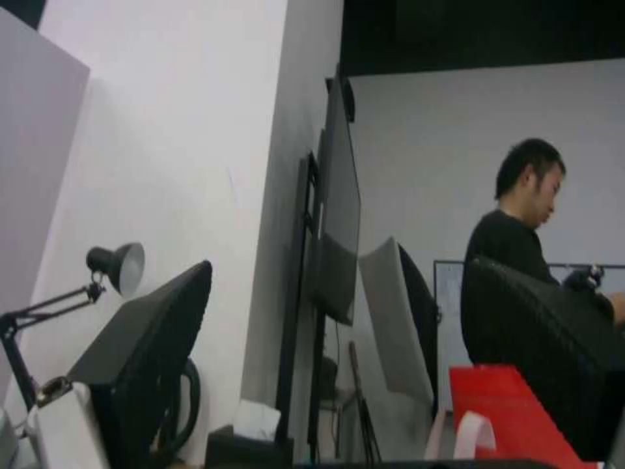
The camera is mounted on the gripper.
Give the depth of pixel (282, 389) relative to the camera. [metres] That's 1.020 metres.
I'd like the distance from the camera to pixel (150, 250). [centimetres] I'd say 108.1 centimetres.
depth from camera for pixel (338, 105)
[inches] About 45.3 inches.
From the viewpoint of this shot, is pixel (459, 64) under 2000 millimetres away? No
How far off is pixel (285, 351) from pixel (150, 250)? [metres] It's about 0.532 metres.
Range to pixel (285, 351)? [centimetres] Around 103.5 centimetres.
